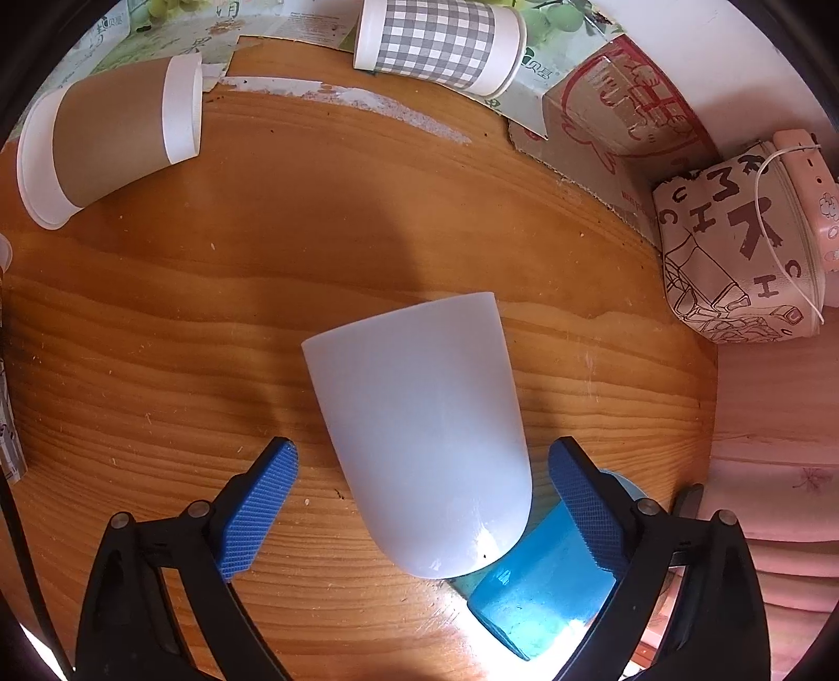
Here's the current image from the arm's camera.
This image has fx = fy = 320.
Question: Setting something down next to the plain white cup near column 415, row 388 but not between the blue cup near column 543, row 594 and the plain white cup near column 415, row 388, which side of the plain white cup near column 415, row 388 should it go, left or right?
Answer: Left

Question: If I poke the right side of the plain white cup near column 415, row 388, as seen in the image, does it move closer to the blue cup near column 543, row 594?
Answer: No

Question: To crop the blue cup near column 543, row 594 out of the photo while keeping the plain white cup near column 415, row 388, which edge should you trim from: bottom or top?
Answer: Bottom

